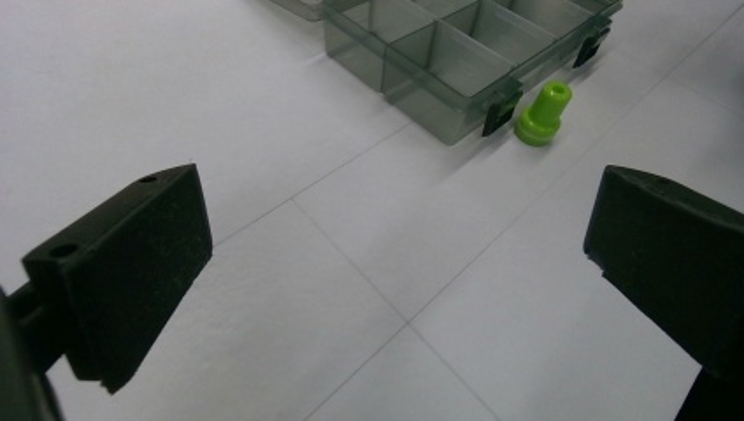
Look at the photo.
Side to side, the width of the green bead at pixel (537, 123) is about 20 millimetres.
